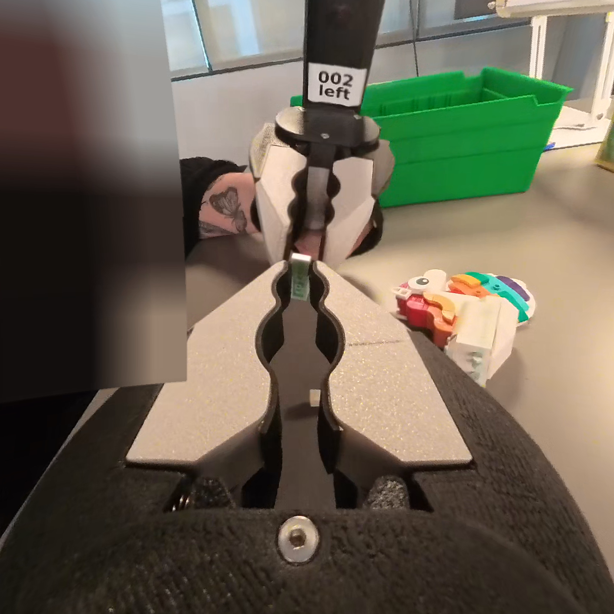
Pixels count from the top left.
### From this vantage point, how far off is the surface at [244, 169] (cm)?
41.8 cm.

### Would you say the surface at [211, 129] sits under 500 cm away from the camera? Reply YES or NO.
YES.

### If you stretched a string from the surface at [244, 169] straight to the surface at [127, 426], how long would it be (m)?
0.398 m.

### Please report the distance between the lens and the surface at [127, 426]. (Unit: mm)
71 mm.

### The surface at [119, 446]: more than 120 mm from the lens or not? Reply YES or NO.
NO.

